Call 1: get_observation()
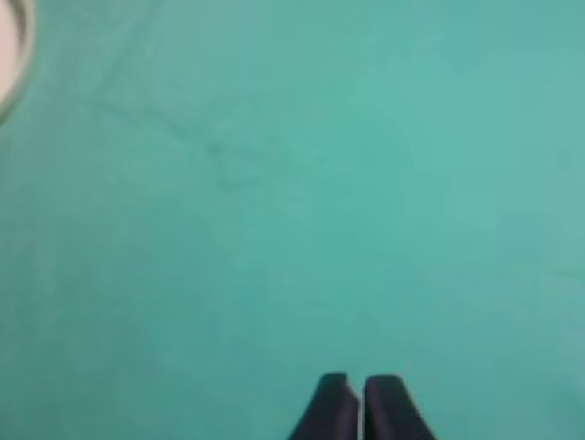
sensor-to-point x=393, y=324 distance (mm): 358
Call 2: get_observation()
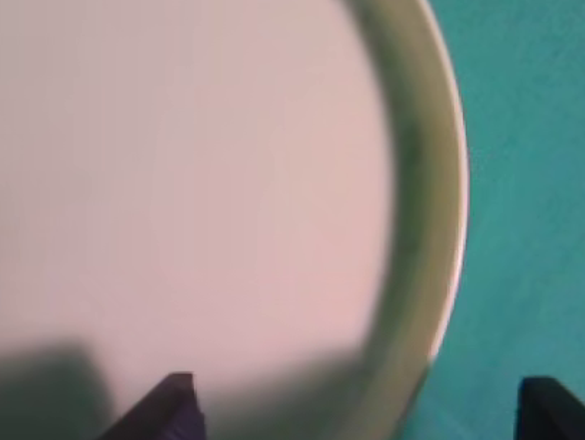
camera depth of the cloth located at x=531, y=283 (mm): 180
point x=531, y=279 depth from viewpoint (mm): 180
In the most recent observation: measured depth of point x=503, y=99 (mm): 187
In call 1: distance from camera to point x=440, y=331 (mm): 353
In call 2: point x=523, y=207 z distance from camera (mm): 183
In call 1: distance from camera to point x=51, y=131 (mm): 432
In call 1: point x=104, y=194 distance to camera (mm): 409
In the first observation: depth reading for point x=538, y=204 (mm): 374
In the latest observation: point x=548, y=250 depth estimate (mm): 180
